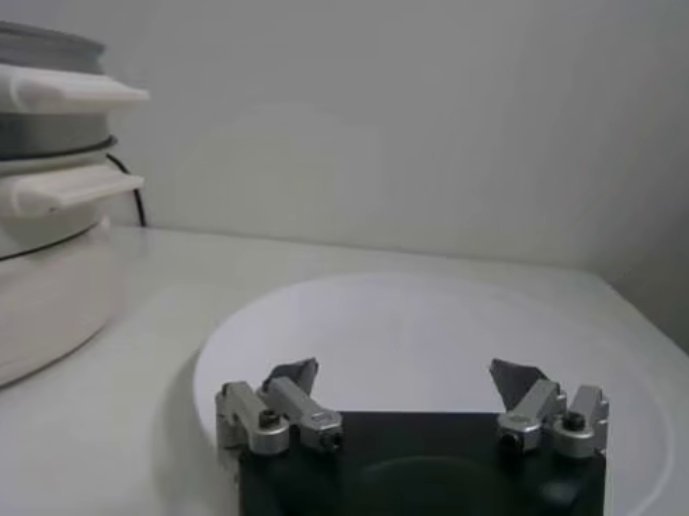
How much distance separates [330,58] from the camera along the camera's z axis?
55.8 cm

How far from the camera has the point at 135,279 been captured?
19.71 inches

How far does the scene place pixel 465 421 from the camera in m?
0.15

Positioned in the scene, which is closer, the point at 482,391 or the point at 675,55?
the point at 482,391

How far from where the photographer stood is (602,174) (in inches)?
21.90

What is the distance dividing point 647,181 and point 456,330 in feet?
1.16

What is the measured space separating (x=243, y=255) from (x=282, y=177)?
116mm

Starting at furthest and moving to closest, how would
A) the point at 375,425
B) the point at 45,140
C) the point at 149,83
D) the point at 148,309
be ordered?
the point at 149,83, the point at 148,309, the point at 45,140, the point at 375,425

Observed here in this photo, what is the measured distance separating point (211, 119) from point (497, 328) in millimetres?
437

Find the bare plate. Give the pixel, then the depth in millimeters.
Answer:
(421,337), 405 millimeters

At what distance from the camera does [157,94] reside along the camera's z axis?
60.2 cm

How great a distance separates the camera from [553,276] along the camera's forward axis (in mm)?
577

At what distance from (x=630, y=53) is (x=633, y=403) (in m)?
0.42

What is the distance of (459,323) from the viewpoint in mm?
423

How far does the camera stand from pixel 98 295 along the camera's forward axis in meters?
0.38

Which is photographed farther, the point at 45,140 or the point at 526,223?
the point at 526,223

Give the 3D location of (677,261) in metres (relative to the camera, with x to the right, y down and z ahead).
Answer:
(0.450, 0.005, 0.581)

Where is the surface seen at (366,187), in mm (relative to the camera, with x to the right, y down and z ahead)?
(31, -93, 604)
